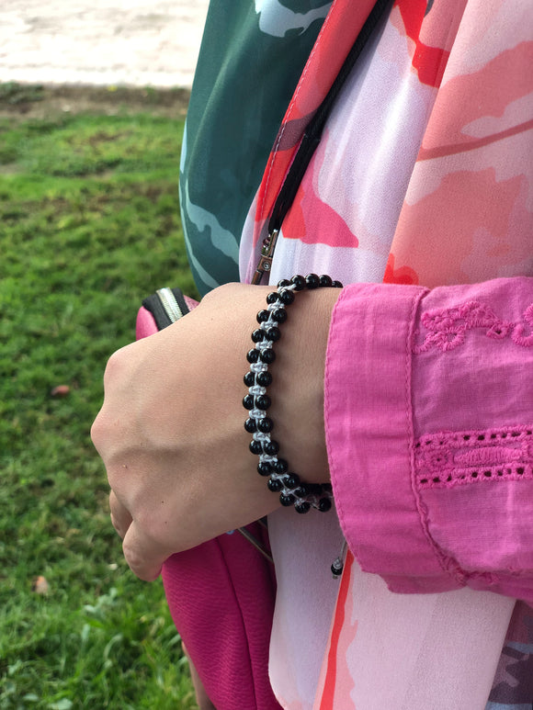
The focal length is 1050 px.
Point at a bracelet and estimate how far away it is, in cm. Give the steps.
Pixel: (263, 400)
Opposite edges: (279, 281), (285, 505)
Size in pixels = sqrt((285 - 279)**2 + (505 - 281)**2) = 224 px
Real size ~ 6.7 cm
Depth = focal length * real size / size in pixels = 1050 * 6.7 / 224 = 31.4 cm
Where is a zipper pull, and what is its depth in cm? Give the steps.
Pixel: (266, 256)
Opposite edges: (255, 284), (275, 230)
Size in pixels = sqrt((275 - 255)**2 + (284 - 230)**2) = 58 px
Real size ~ 2.0 cm
Depth = focal length * real size / size in pixels = 1050 * 2.0 / 58 = 36.2 cm
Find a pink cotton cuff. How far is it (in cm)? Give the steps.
Pixel: (379, 438)
Opposite edges: (360, 284), (396, 590)
Size in pixels = sqrt((396 - 360)**2 + (590 - 284)**2) = 308 px
Real size ~ 8.7 cm
Depth = focal length * real size / size in pixels = 1050 * 8.7 / 308 = 29.7 cm
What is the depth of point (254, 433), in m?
0.312
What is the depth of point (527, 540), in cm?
28.0
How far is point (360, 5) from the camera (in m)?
0.329
